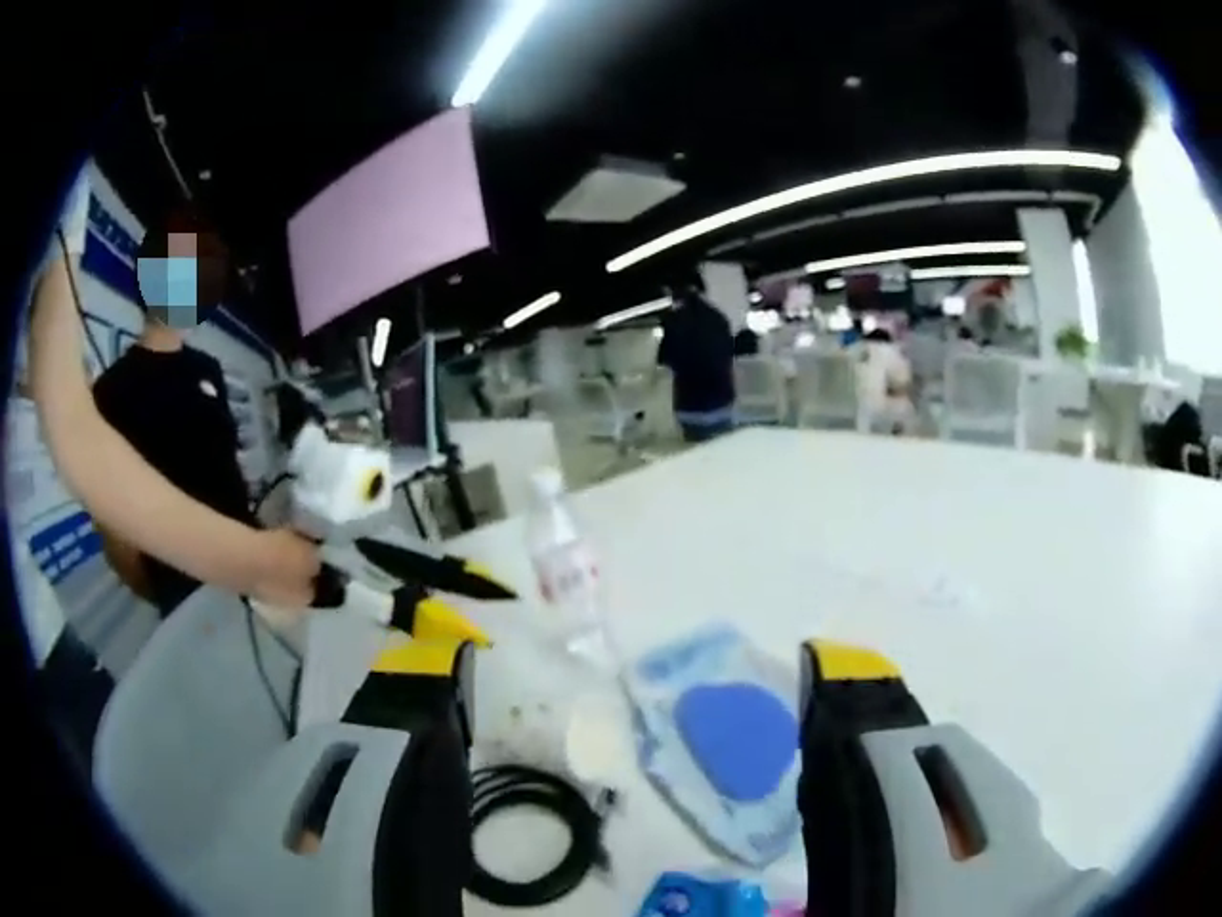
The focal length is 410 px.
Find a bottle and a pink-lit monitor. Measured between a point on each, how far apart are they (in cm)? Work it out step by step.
Bottle: at (562, 558), depth: about 33.0 cm
Pink-lit monitor: at (401, 214), depth: about 59.5 cm
Difference across the image: about 70.0 cm
Depth difference = 59.5 - 33.0 = 26.5 cm
Distance = sqrt(difference across the image^2 + depth difference^2) = sqrt(70.0^2 + 26.5^2) = 74.8 cm
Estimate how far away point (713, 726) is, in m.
0.236
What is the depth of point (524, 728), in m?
0.210
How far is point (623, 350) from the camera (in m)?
5.383
